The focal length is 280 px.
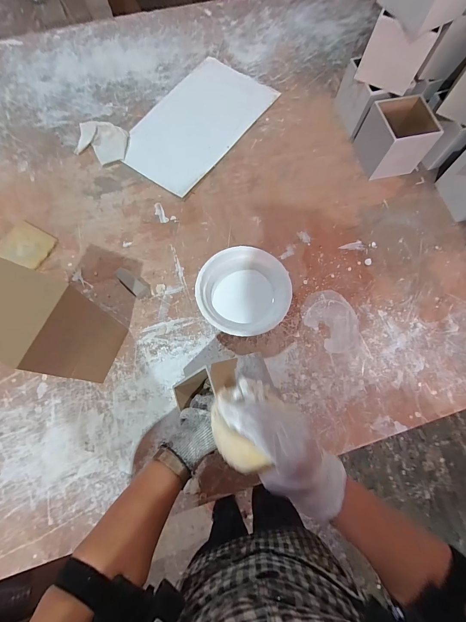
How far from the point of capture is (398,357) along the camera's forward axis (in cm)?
53.4

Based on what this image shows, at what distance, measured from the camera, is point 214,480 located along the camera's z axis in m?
0.463

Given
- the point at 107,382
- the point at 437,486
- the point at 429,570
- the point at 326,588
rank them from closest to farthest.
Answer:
the point at 429,570 → the point at 326,588 → the point at 107,382 → the point at 437,486

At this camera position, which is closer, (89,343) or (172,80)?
(89,343)

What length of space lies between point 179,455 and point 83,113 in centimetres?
83.1

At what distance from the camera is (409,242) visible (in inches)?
24.25

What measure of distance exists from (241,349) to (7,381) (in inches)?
16.90

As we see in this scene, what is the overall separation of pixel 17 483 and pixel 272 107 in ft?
3.163

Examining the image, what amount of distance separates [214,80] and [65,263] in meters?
0.618

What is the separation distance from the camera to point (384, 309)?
56.5 cm

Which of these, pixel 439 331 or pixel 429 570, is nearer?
pixel 429 570

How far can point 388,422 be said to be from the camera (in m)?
0.498

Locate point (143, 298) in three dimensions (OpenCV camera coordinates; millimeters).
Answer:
(-180, -26, 562)

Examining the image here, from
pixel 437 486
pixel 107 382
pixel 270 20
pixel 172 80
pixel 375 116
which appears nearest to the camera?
pixel 107 382

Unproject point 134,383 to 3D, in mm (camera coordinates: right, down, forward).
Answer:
(-180, 133, 509)

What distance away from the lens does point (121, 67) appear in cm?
74.8

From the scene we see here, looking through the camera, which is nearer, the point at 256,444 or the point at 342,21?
the point at 256,444

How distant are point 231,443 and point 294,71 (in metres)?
0.942

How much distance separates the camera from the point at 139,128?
2.288ft

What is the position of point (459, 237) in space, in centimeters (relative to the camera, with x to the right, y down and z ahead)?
(51.1, -16.6, 62.9)

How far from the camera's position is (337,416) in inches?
19.68

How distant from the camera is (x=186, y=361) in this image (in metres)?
0.525

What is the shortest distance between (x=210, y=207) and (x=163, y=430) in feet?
1.537
